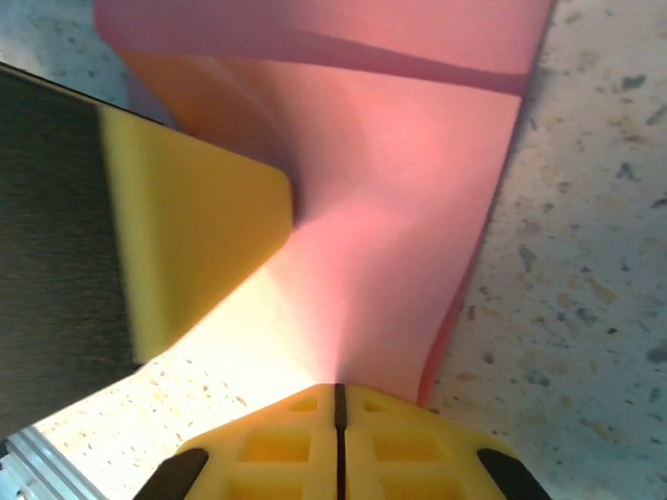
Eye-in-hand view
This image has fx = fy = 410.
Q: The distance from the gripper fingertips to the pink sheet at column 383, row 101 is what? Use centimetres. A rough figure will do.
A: 7 cm.
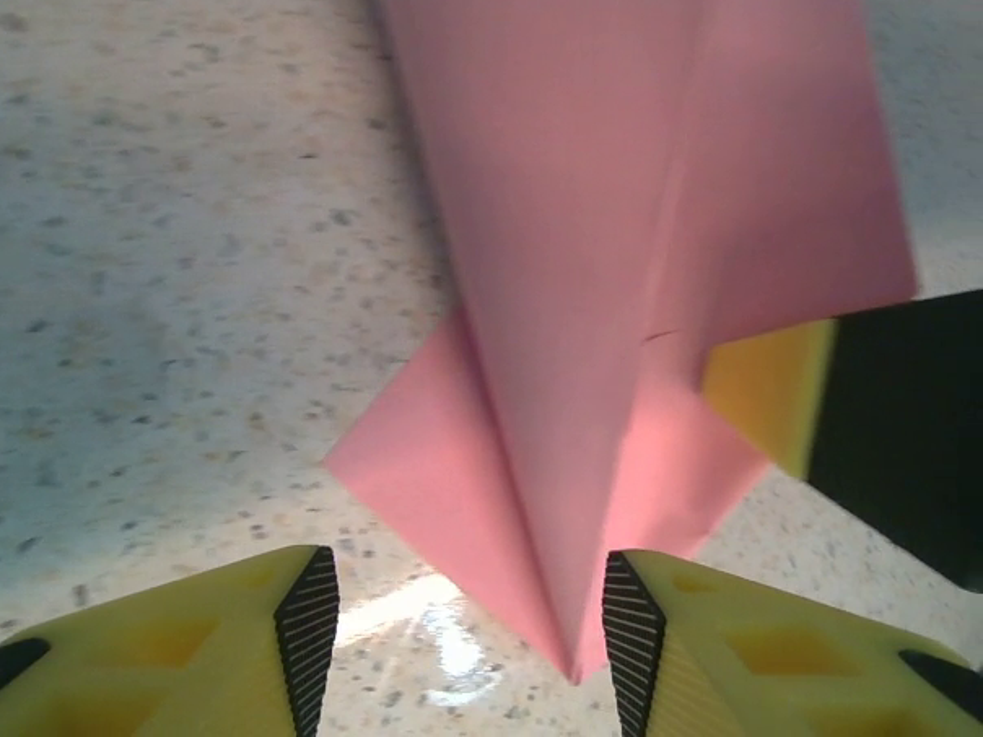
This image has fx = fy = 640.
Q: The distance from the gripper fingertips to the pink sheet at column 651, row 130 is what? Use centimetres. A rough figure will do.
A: 12 cm.
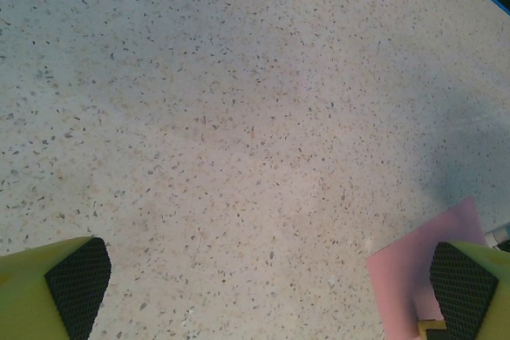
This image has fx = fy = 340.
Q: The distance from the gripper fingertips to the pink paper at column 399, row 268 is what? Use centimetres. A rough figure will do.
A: 28 cm.
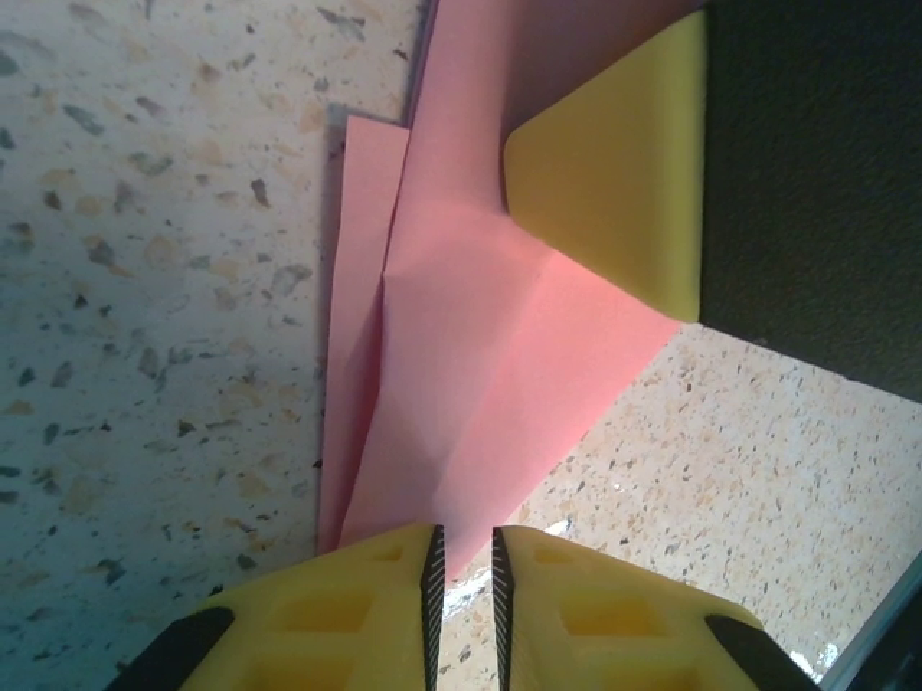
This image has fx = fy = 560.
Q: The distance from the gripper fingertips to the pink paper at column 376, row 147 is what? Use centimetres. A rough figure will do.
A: 7 cm.
